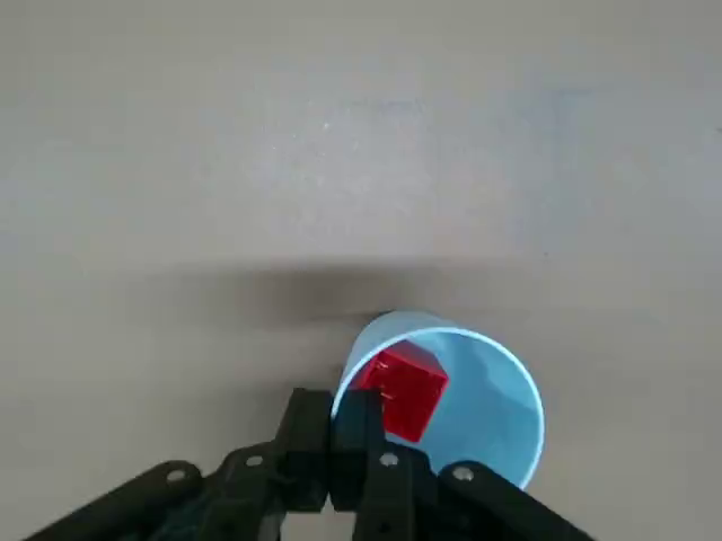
the surface at (131, 37) vs the surface at (602, 515), which is further away
Answer:
The surface at (602, 515)
distance camera the surface at (690, 154)
Use centimeters.
Answer:
22cm
Please tell me the depth of the surface at (167, 377) as seen from the camera. Use centimeters.
Answer:
23cm
how far apart the surface at (167, 377) and the surface at (602, 515)
Use centimeters.
Answer:
25cm
What's the depth to the surface at (266, 99) (centimeters)?
Answer:
21cm
